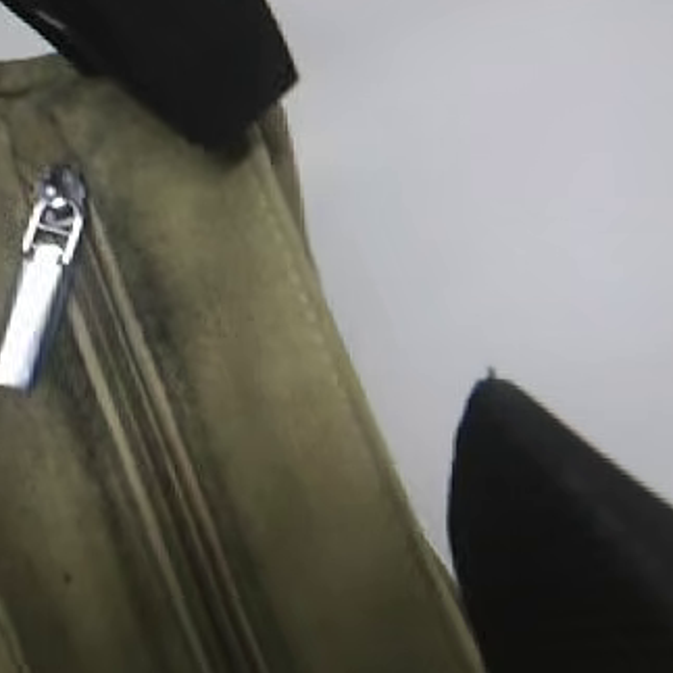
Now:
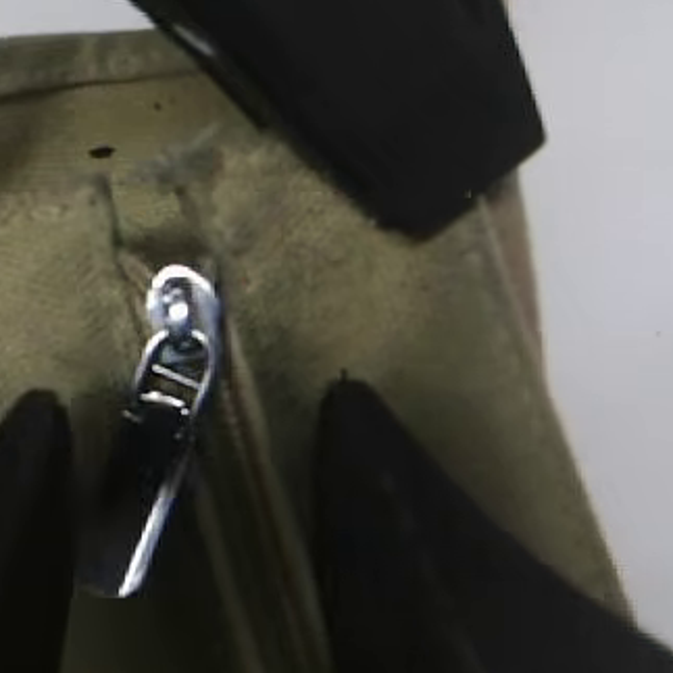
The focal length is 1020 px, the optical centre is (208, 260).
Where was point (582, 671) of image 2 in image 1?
on the gripper
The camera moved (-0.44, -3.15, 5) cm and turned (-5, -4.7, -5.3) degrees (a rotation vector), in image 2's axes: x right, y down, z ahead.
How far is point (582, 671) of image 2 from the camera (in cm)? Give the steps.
Same point in image 1: it moves with the camera, so can't triangulate
Estimated depth ≈ 6.7 cm
